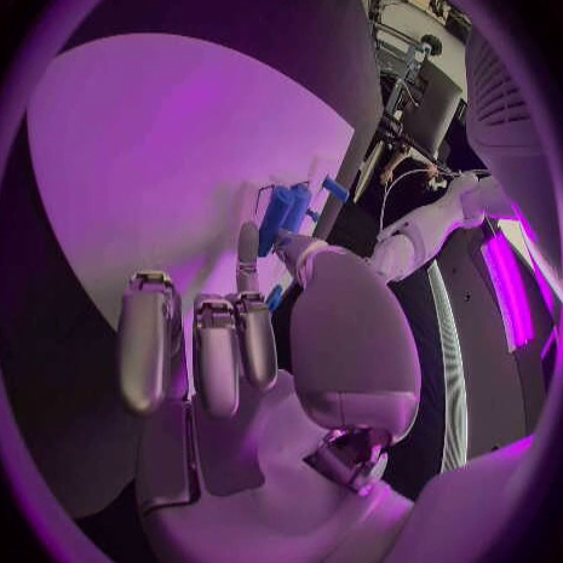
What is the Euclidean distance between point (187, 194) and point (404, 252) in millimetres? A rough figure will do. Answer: 418 mm or so.
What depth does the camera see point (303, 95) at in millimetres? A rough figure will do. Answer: Point (303, 95) sits about 100 mm away.
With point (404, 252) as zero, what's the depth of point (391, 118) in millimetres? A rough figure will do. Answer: 147 mm more distance.
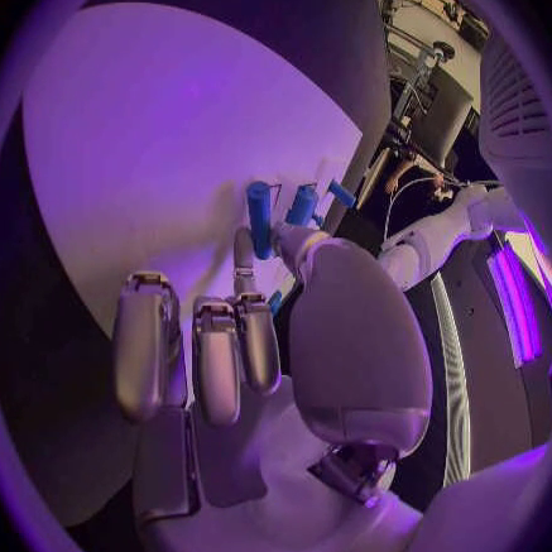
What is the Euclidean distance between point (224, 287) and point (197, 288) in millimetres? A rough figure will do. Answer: 36 mm or so.
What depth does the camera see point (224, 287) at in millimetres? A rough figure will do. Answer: Point (224, 287) sits about 158 mm away.
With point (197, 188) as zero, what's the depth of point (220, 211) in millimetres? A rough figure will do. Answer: 23 mm more distance.
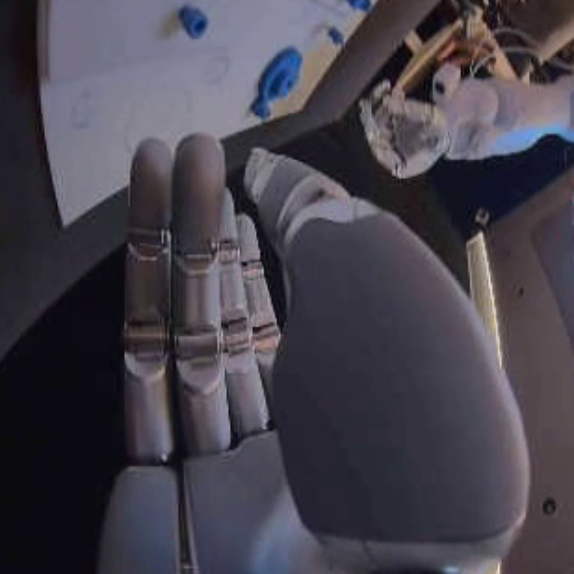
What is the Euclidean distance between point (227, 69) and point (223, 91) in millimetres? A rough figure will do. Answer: 26 mm or so.
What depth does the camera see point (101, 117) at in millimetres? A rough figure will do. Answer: Point (101, 117) sits about 124 mm away.
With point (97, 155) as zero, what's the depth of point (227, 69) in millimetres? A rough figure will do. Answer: 47 mm more distance.
